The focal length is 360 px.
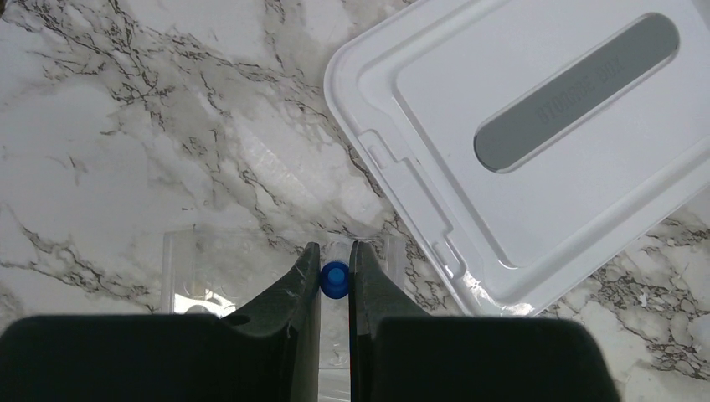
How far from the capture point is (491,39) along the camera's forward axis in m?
0.24

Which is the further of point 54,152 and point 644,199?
point 644,199

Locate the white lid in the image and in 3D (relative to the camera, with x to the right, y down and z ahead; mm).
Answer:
(544, 142), at (123, -41, 238)

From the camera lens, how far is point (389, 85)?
231 millimetres

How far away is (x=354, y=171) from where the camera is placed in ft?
0.79

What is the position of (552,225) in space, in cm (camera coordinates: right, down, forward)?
(12.8, 1.4, 23.9)

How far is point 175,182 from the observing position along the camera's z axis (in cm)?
22.8

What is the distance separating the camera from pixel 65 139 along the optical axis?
22.2 cm

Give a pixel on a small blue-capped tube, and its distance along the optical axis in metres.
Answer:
(335, 278), 0.123 metres

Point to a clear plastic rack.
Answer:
(242,268)

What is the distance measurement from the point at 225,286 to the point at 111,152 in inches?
4.32

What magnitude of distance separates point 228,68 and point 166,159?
2.77 inches

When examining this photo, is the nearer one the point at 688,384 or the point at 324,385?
the point at 324,385

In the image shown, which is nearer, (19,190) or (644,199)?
(19,190)

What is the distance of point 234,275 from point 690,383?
0.33m

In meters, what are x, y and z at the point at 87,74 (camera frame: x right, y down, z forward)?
(-0.169, -0.081, 0.224)

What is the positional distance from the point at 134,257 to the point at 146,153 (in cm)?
6.5

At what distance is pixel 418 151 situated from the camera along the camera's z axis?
23.0 centimetres

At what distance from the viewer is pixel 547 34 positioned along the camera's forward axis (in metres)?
0.24

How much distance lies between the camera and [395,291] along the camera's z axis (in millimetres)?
92
